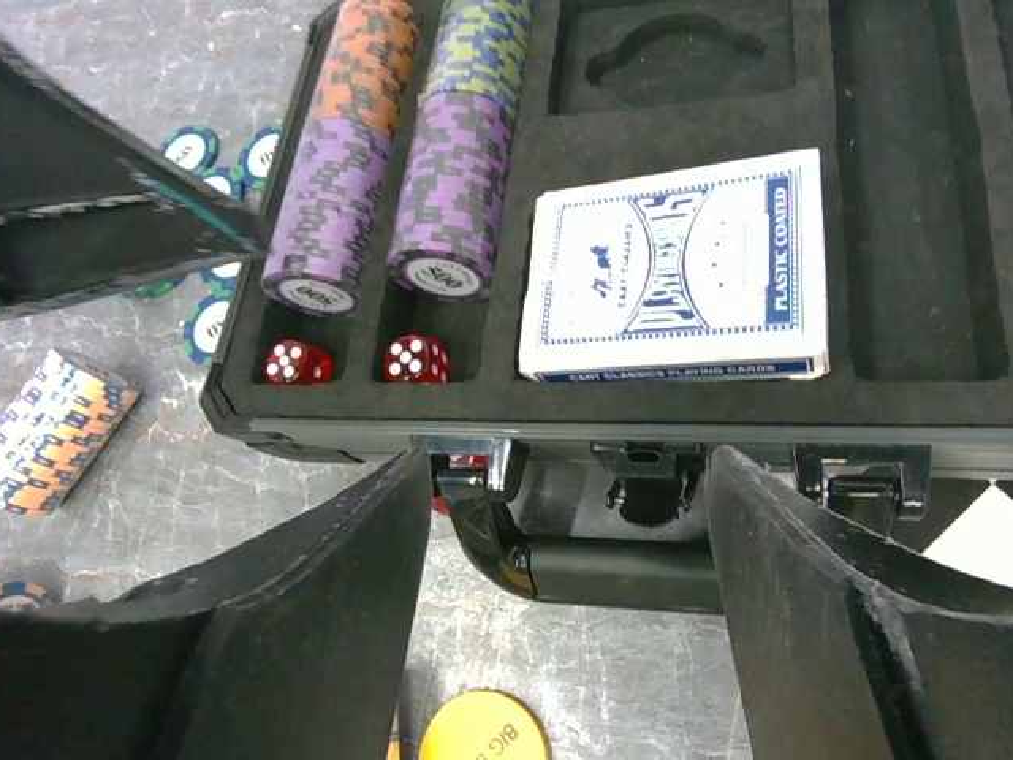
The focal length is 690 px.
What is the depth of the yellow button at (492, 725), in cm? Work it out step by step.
Actual size ≈ 4.1 cm
Opposite edges: (429, 725), (540, 725)
Size in pixels = 540 - 429 = 111 px
Depth = focal length × actual size / size in pixels = 690 × 4.1 / 111 = 25.5 cm
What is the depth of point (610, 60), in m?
0.283
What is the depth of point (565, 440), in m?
0.211
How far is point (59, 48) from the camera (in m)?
0.446
